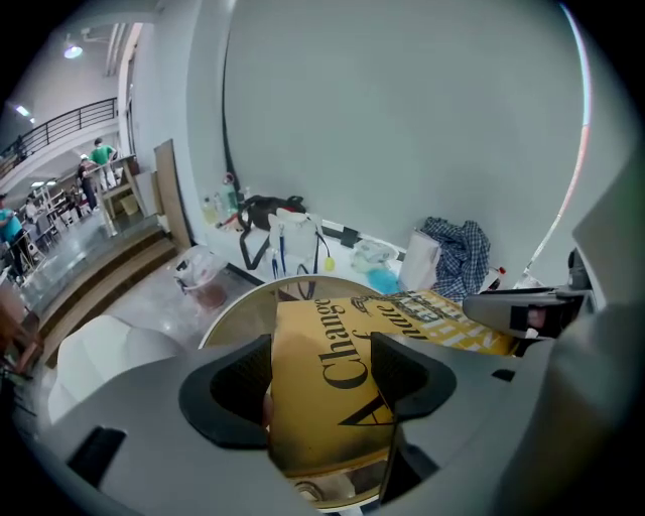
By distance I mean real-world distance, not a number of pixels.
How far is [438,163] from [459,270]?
0.369m

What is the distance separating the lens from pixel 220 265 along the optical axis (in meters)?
0.765

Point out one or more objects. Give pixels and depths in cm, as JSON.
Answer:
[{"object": "book", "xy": [332, 343], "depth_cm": 10.3}]

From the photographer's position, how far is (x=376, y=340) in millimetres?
81

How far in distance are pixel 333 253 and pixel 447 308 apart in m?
0.633

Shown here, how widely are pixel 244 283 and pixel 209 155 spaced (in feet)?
2.985

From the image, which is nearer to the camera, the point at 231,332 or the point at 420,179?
the point at 231,332

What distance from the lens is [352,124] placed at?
1.501 ft

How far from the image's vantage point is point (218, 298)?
864mm

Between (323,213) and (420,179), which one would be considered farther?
(323,213)

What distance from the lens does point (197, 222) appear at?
97.3 centimetres

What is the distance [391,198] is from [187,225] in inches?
60.59

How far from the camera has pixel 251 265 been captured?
739 millimetres

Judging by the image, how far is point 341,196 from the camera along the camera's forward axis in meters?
0.649

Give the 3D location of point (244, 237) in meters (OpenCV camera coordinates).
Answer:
(-0.425, -0.126, 0.797)

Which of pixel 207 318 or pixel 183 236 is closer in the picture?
pixel 207 318

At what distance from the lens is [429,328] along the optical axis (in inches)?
4.38

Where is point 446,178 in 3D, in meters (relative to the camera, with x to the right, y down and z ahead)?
(0.442, -0.284, 0.405)
